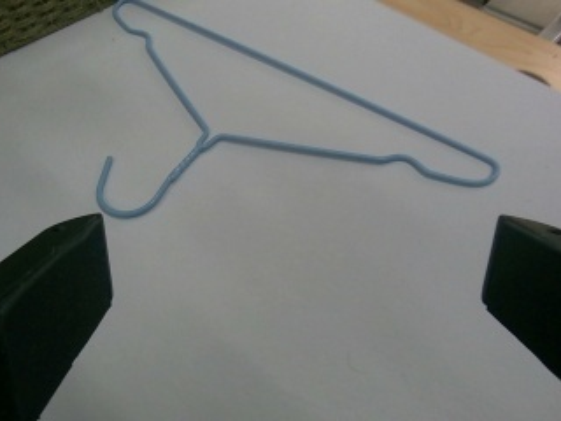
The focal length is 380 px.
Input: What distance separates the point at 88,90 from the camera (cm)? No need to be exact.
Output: 33 centimetres
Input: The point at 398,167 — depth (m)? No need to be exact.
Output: 0.30 metres
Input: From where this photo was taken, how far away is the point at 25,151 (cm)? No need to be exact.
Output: 29 centimetres
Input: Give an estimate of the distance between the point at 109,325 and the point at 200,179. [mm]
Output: 118 millimetres
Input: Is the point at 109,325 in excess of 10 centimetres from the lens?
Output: Yes
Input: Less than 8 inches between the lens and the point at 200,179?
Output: No
